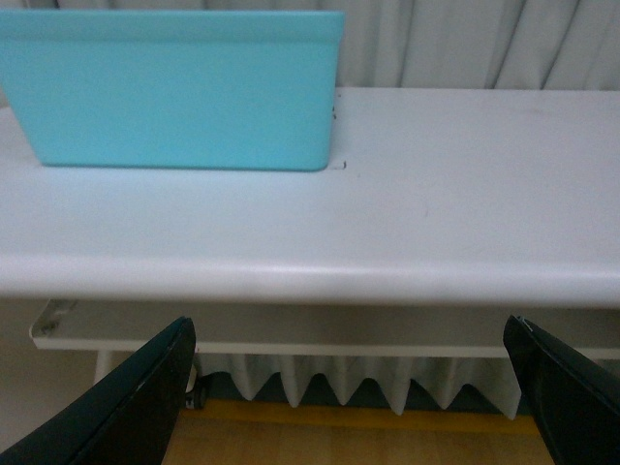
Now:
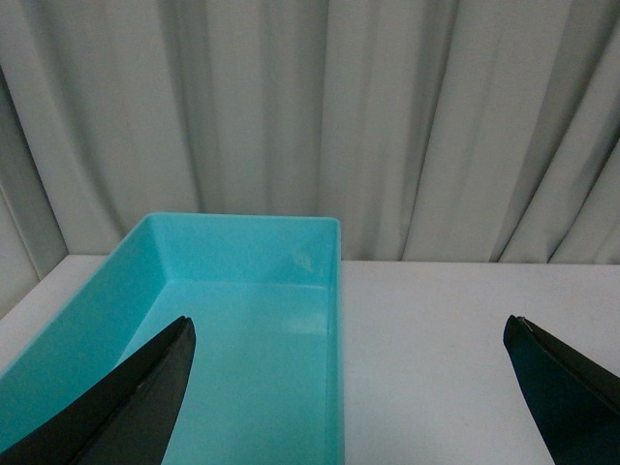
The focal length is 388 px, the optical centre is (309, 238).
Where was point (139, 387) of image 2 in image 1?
on the gripper
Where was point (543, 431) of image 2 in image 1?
on the gripper
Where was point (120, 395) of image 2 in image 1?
on the gripper
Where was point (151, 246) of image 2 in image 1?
hidden
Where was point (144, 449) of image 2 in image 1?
on the gripper
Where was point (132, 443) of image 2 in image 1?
on the gripper
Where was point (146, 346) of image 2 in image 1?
on the gripper
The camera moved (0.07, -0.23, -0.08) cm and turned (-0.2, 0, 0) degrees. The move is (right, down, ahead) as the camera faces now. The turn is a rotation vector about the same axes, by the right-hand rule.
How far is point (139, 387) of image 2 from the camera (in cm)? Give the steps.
Same point in image 1: it moves with the camera, so can't triangulate
Depth by eye ~ 7.3 cm
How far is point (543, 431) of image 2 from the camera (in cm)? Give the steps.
Same point in image 1: it moves with the camera, so can't triangulate
Depth by eye ~ 8.7 cm
